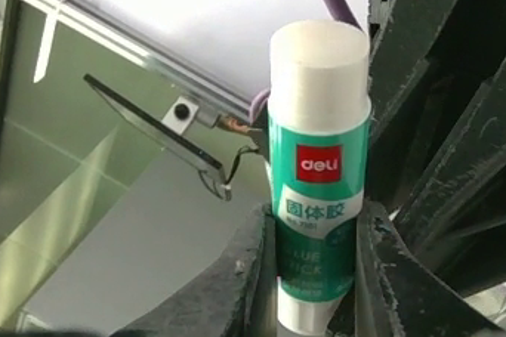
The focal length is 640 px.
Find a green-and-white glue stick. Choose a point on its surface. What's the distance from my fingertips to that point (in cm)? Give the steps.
Where the fingertips would meet: pixel (317, 211), depth ≈ 14.9 cm
Green-and-white glue stick: pixel (317, 104), depth ≈ 11.2 cm
Ahead = object depth - fingertip depth = 11.2 - 14.9 = -3.7 cm
Right of the fingertips ≈ 0.0 cm
Down from the fingertips ≈ -2.3 cm
Total distance = √(ahead² + right² + down²) = √((-3.7)² + 0.0² + (-2.3)²) = 4.4 cm
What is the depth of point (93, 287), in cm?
235.4
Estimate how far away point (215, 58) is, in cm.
91.9
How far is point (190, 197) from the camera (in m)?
2.681
